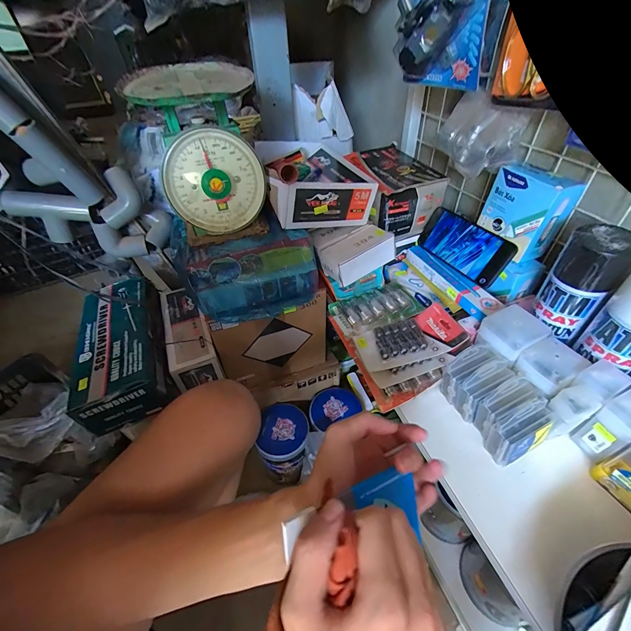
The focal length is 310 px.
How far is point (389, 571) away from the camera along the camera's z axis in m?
0.17

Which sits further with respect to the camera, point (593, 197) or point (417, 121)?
point (417, 121)

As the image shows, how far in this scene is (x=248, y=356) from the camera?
58.0 centimetres

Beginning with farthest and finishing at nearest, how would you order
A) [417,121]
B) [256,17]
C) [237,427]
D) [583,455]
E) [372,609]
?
[417,121] → [256,17] → [583,455] → [237,427] → [372,609]

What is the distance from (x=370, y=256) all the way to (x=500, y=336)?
0.22m

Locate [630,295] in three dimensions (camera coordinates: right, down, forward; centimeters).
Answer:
(33.0, -2.1, 32.5)

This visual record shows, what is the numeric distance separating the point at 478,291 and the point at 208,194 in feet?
1.42

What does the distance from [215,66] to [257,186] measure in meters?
0.18

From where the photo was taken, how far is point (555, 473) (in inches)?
14.32

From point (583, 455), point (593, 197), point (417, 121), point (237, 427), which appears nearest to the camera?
point (237, 427)

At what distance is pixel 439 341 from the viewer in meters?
0.44

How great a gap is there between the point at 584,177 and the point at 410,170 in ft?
0.84

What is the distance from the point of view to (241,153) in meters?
0.44

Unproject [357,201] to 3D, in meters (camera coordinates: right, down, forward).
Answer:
(0.068, -0.184, 0.500)

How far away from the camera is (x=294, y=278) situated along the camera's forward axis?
1.638ft

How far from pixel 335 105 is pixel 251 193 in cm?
31.8

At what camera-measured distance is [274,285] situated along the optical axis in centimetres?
49.9

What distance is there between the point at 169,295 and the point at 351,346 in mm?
408

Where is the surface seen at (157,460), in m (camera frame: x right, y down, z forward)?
(-0.155, 0.142, 0.304)

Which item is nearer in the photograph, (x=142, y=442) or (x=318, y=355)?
(x=142, y=442)

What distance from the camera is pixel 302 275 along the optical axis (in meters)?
0.51

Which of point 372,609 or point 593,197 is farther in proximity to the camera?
point 593,197

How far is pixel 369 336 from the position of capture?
47.4cm
